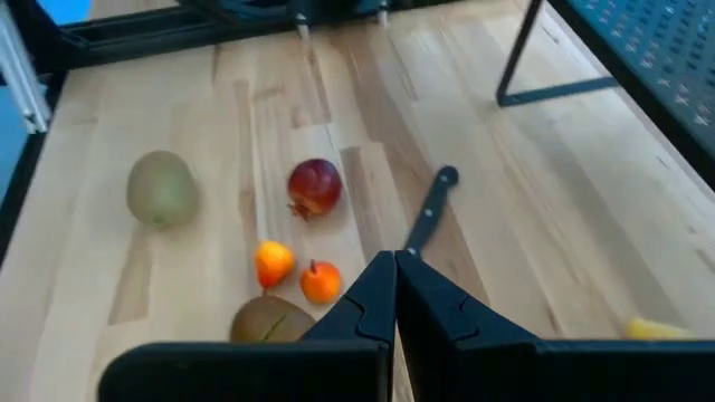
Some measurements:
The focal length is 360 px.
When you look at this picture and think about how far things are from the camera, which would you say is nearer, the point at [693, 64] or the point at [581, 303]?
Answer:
The point at [693, 64] is closest.
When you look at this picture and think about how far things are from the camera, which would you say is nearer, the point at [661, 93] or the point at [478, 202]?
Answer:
The point at [661, 93] is closest.
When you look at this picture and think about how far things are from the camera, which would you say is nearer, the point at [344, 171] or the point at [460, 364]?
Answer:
The point at [460, 364] is closest.
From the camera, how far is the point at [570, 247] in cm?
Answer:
It's roughly 30.5 cm from the lens.
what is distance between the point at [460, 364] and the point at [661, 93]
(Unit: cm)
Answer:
I get 23.4 cm.
